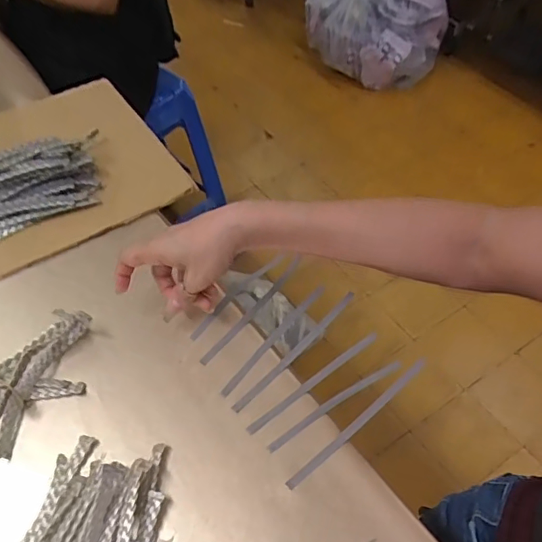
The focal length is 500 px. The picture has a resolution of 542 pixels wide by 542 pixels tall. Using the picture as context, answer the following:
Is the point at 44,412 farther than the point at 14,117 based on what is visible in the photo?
No

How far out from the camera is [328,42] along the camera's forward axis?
2.26 metres

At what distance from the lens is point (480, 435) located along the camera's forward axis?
1.11 meters

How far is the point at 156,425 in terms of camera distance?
0.46 meters

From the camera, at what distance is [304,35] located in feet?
7.85

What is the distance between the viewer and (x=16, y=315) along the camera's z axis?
0.55 metres

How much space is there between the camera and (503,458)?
1058 mm

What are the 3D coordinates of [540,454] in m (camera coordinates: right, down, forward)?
(0.646, 0.438, 1.082)

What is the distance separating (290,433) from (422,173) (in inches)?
59.25

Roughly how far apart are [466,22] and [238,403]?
2353 mm

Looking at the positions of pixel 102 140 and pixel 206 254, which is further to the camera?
pixel 102 140

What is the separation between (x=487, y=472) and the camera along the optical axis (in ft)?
3.43

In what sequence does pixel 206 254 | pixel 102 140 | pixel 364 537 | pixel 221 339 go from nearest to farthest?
pixel 364 537 → pixel 206 254 → pixel 221 339 → pixel 102 140

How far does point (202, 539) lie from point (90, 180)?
0.45 m

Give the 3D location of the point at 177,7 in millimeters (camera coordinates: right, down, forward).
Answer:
(-347, -992, 2330)

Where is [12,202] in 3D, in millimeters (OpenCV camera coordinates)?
(-287, -65, 629)

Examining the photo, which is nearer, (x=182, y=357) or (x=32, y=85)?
(x=182, y=357)

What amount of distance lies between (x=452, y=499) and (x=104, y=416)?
36.5 centimetres

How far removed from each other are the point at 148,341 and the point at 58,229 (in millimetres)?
194

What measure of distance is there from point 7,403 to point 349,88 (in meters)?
1.96

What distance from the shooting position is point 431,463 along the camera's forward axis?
1.08 m

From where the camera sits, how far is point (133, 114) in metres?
0.76

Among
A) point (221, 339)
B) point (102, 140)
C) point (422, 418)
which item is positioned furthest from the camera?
point (422, 418)
